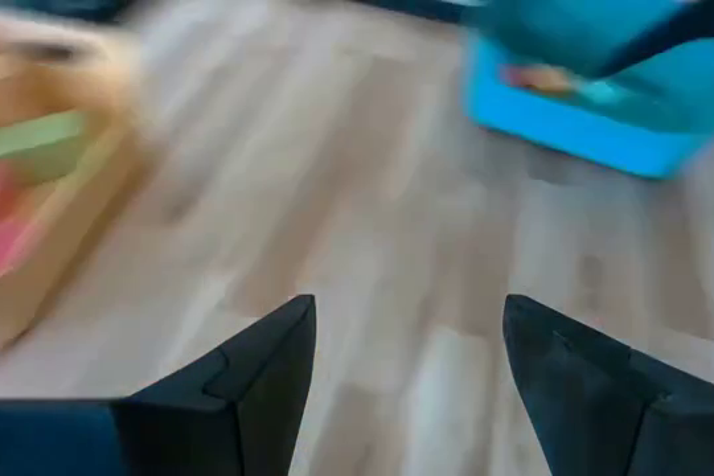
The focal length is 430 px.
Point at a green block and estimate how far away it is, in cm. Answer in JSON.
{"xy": [39, 143], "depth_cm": 27.3}
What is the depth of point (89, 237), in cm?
26.9
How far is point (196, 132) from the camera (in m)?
0.34
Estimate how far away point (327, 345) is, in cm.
24.9
